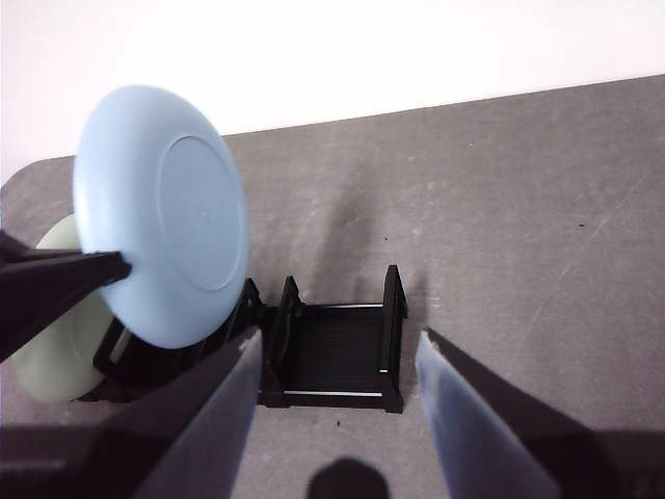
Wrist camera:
[INFO] required lateral move for the blue plate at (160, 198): Left
[INFO] fingers to the blue plate forward along the gripper's axis: 168 mm
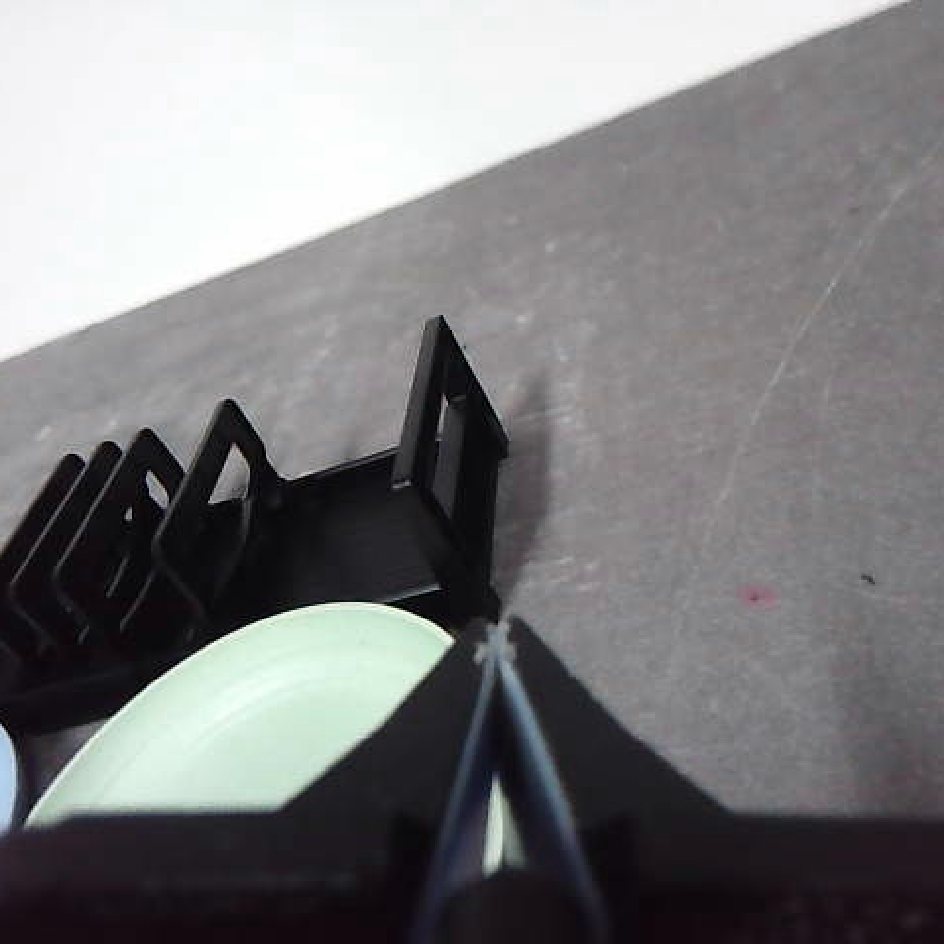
[INFO] required lateral move for the green plate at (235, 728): Left
[INFO] fingers to the green plate forward along the gripper's axis: 177 mm
